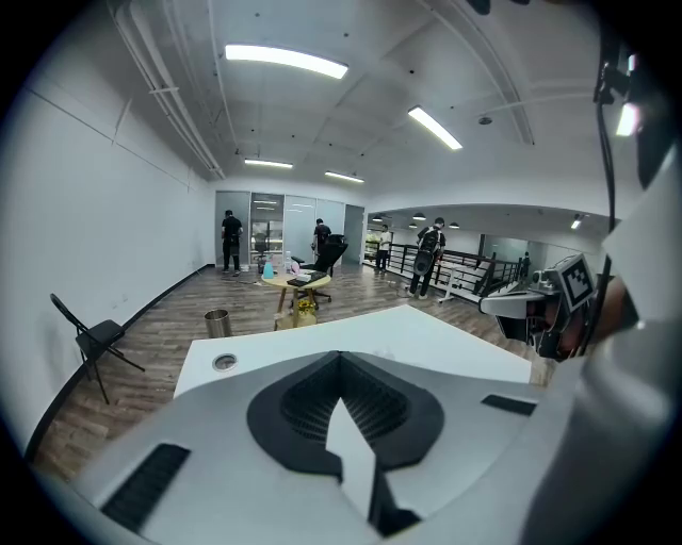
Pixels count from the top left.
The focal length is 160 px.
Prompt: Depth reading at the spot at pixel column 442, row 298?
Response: 2.97 meters

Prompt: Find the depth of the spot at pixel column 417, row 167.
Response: 3.80 meters

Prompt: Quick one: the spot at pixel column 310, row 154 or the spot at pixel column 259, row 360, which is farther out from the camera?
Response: the spot at pixel column 310, row 154

